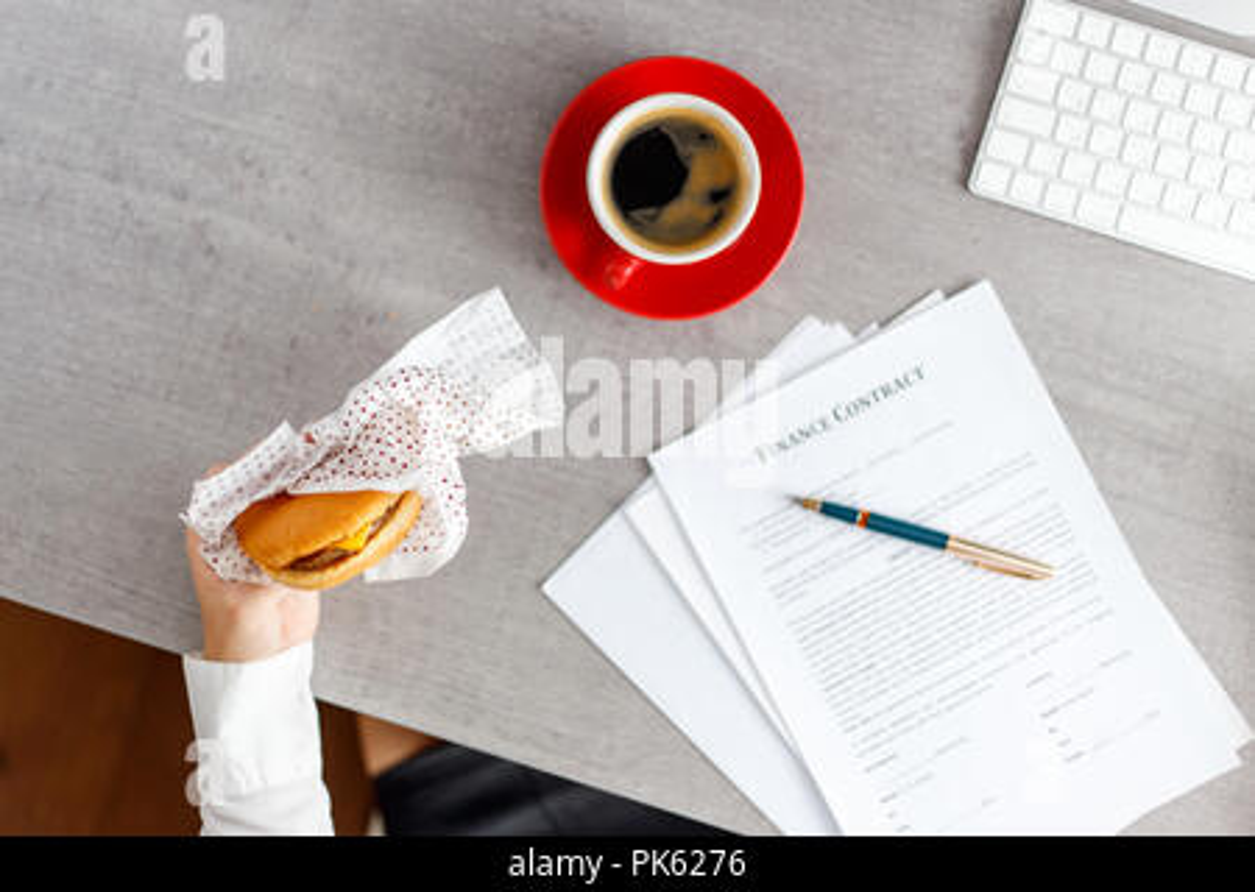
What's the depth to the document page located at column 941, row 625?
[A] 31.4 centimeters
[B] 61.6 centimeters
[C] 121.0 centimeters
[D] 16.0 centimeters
B
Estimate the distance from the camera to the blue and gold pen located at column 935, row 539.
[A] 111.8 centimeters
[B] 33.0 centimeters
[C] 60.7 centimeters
C
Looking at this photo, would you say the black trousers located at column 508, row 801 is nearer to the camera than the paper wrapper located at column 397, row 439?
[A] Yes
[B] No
B
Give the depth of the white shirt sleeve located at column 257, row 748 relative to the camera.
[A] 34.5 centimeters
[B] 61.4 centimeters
B
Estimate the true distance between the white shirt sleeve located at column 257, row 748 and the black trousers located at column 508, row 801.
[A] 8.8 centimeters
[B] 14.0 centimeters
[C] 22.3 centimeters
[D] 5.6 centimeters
C
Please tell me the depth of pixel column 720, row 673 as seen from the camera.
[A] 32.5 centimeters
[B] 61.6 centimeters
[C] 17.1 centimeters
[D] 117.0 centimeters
B
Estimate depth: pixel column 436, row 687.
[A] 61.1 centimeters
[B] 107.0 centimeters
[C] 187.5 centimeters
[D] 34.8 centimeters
A
